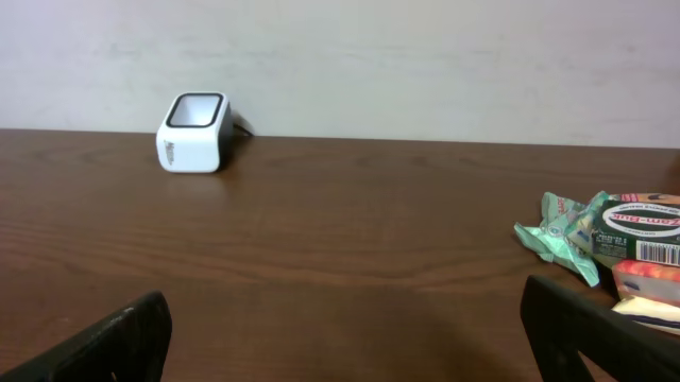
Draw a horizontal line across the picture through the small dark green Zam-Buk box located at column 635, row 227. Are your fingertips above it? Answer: No
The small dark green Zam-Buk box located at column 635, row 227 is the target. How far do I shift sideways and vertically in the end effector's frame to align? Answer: Right: 10.0 inches / down: 3.1 inches
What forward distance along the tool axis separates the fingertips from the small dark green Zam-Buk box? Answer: 7.1 inches
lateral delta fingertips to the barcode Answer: Right: 9.9 inches
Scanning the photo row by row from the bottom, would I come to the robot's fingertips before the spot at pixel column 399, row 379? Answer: No
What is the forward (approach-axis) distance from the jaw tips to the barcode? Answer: 6.2 inches
